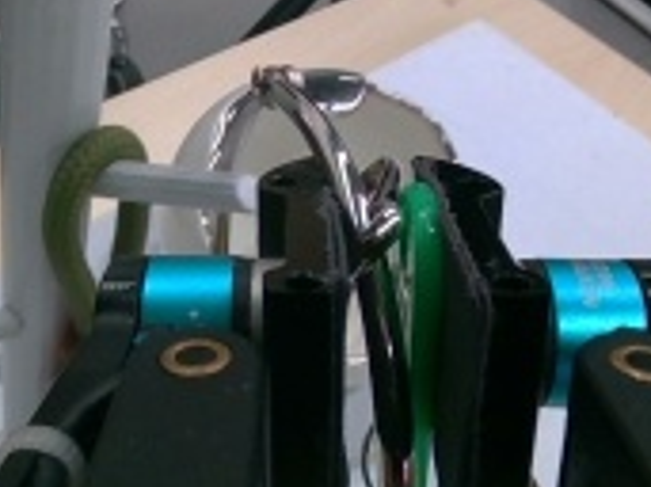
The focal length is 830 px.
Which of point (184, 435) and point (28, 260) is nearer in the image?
point (184, 435)

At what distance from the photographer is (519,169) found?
52.5 cm

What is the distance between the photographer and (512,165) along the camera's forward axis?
0.526m

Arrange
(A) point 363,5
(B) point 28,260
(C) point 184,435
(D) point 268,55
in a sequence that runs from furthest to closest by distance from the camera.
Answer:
(A) point 363,5, (D) point 268,55, (B) point 28,260, (C) point 184,435

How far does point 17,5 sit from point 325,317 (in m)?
0.089

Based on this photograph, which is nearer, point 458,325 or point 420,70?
point 458,325

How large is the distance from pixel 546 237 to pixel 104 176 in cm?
37.3

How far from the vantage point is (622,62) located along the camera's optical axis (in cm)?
68.7

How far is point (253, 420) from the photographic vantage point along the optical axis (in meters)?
0.065

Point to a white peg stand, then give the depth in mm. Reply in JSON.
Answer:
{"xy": [62, 20], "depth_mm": 137}

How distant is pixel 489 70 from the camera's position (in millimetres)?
589

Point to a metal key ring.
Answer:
[317,108]

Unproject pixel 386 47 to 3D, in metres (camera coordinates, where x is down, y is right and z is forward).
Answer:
(-0.145, 0.044, 0.604)

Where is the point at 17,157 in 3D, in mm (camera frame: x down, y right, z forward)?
(-17, -60, 159)

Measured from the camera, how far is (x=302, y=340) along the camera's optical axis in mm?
82

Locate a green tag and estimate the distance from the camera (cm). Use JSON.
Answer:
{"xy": [428, 294], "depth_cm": 9.4}

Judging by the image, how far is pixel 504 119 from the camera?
555 mm

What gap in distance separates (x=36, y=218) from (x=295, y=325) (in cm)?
10.5

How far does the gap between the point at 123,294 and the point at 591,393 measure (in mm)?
47

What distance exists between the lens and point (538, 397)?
8.2 cm
